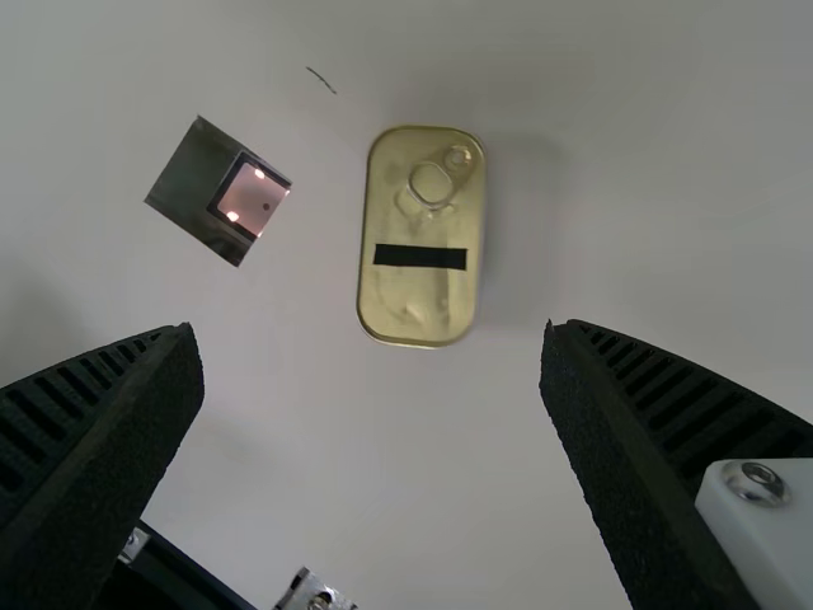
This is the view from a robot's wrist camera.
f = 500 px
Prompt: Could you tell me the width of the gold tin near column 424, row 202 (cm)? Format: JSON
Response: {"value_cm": 5.3}

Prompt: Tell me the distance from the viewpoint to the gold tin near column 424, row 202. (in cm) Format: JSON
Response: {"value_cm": 22.2}

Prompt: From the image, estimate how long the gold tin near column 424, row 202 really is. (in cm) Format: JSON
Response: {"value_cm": 9.8}

